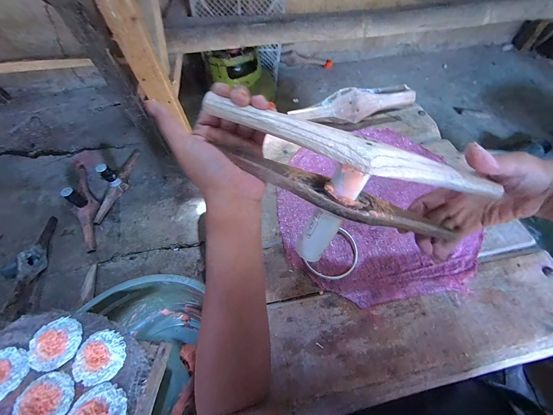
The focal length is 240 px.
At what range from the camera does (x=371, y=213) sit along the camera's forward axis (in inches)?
9.35

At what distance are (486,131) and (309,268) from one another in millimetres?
1096

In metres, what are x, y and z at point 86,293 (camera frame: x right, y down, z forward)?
(-0.514, 0.233, 0.647)

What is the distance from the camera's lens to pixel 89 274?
690 millimetres

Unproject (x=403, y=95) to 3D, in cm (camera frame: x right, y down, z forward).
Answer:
(26.5, -23.3, 50.0)

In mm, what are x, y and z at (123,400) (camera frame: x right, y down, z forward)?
(-249, 314, 389)

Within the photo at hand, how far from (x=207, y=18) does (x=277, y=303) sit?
2.952 feet

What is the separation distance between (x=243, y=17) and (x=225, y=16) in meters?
0.061

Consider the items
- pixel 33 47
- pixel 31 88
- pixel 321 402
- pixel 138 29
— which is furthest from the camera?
pixel 31 88

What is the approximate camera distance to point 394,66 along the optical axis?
1202 mm

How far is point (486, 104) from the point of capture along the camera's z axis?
3.473ft

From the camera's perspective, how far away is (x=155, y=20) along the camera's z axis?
58.2 cm

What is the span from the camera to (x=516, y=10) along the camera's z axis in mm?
728

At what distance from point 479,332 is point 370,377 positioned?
0.173 metres

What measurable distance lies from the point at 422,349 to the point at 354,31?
79.0 centimetres

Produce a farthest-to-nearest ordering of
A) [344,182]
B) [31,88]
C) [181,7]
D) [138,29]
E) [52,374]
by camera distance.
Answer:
[31,88]
[181,7]
[138,29]
[52,374]
[344,182]

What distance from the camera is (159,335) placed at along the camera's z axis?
66.2 centimetres

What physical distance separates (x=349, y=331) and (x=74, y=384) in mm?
450

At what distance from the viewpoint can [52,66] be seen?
843 mm

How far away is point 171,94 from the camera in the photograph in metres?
0.585

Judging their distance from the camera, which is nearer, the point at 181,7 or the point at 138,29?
the point at 138,29

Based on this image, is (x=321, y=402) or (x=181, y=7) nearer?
(x=321, y=402)

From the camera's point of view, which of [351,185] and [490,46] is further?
[490,46]
